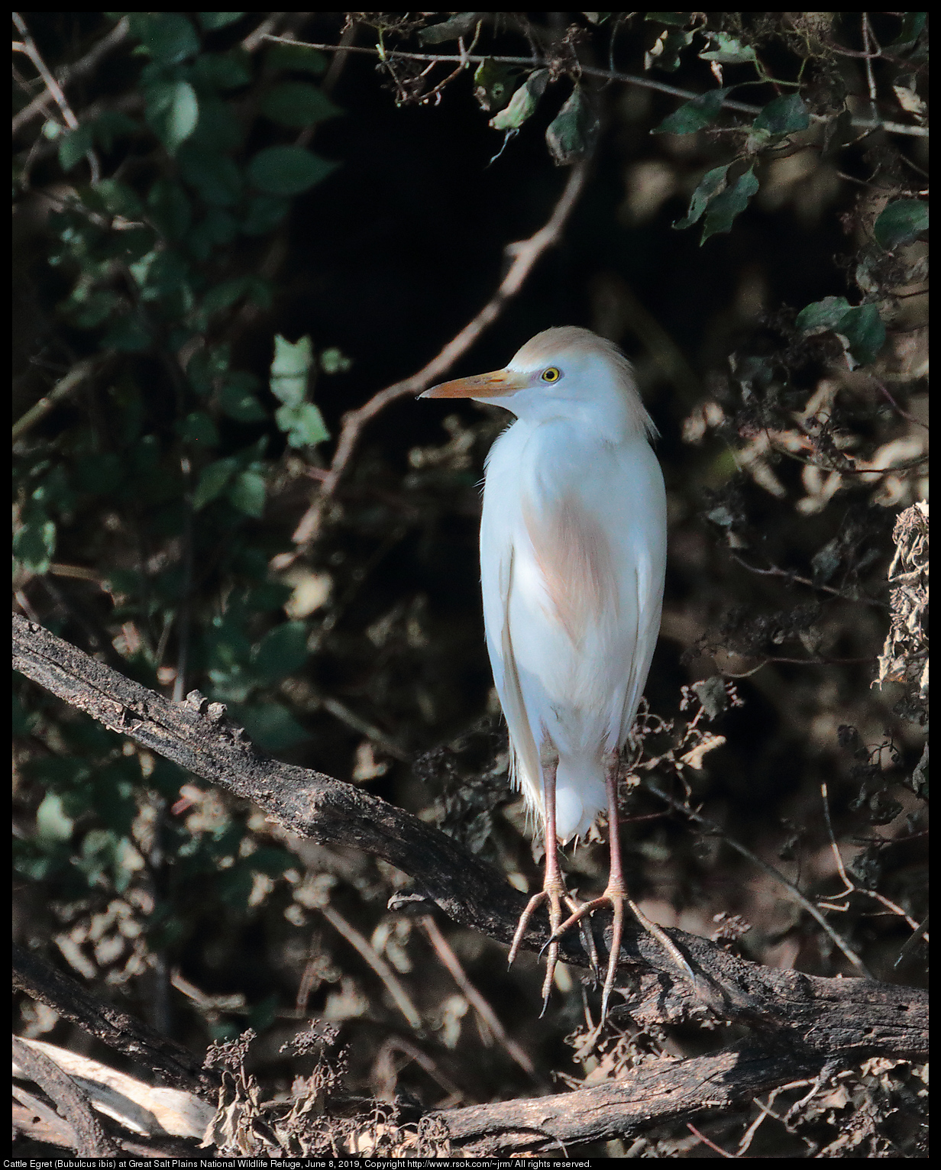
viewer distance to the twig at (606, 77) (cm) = 96
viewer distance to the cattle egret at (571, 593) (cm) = 98
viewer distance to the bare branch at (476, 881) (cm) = 87
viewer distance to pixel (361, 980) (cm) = 129
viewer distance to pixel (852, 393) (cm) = 115
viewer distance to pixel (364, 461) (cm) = 131
